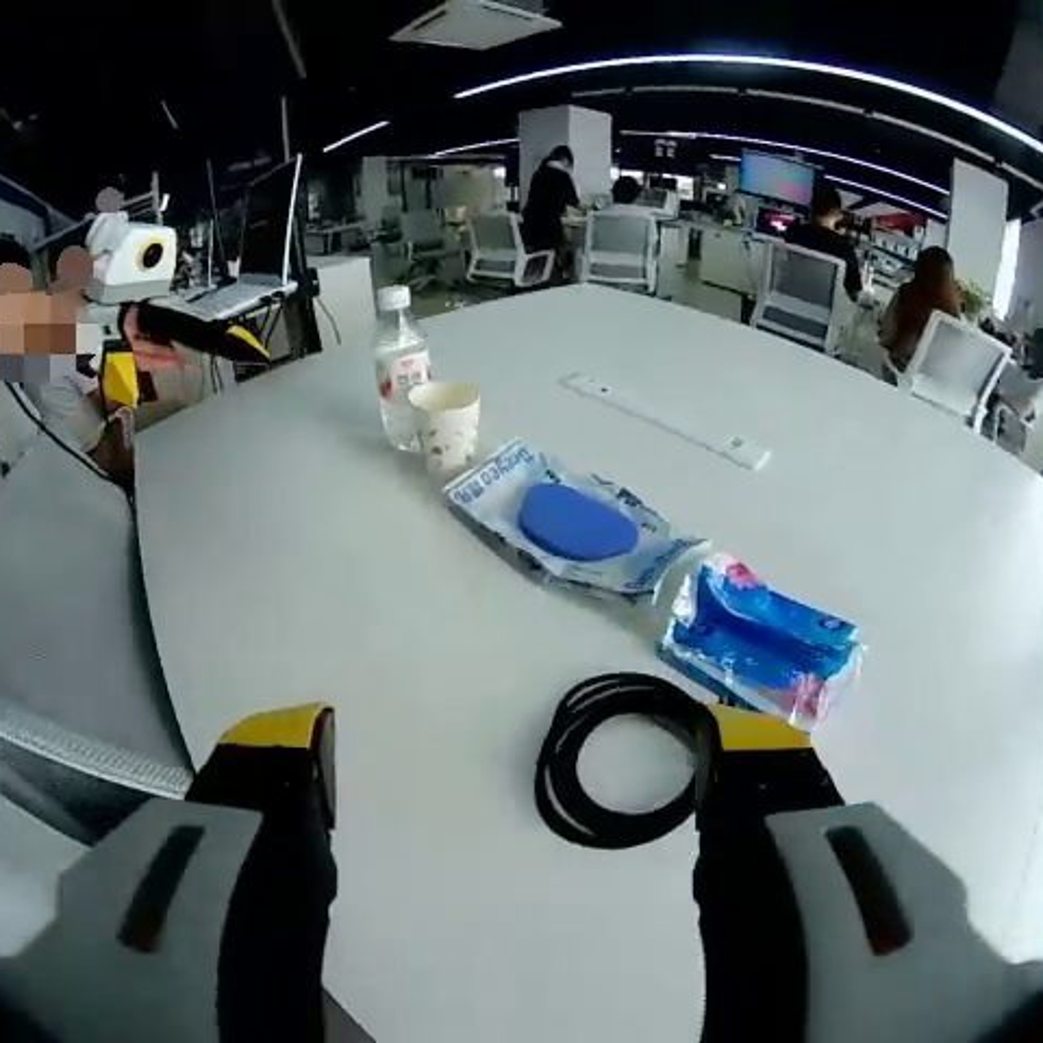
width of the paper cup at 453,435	5.5 centimeters
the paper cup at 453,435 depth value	42.1 centimeters
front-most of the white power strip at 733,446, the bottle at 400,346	the bottle
